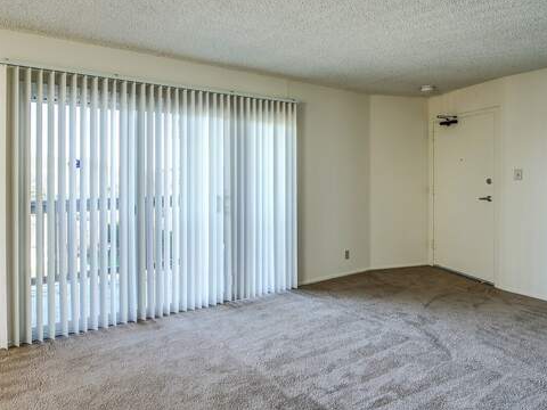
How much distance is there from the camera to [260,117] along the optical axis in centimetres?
445

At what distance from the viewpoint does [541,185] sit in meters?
4.69

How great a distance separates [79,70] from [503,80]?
14.8 feet

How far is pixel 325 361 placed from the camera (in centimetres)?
292

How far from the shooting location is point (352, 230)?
5602 mm

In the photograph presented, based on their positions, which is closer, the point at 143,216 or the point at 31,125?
the point at 31,125

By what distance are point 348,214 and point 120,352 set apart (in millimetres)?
3458

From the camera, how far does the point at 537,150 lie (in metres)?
4.72

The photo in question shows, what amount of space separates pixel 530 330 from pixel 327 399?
2.19 metres

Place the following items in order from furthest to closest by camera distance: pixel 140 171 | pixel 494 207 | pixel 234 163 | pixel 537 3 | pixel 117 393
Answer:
pixel 494 207 > pixel 234 163 > pixel 140 171 > pixel 537 3 > pixel 117 393

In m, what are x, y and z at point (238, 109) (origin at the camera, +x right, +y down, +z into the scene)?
(-0.36, -0.98, 4.27)

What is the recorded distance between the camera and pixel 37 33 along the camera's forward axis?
3.08 m

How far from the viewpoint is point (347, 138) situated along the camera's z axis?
5.50m

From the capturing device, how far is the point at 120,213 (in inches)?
136

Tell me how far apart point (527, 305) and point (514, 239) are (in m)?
0.86

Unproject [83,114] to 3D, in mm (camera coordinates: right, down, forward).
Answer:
(-1531, -731, 3241)

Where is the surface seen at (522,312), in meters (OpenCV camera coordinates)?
(2.33, 1.02, 4.15)

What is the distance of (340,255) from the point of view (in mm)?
5470

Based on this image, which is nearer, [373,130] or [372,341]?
[372,341]

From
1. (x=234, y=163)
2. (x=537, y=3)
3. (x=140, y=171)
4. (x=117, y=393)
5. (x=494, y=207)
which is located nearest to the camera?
(x=117, y=393)

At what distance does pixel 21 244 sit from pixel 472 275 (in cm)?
515

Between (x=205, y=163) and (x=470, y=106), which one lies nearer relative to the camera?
(x=205, y=163)

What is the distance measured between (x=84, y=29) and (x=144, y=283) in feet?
6.98
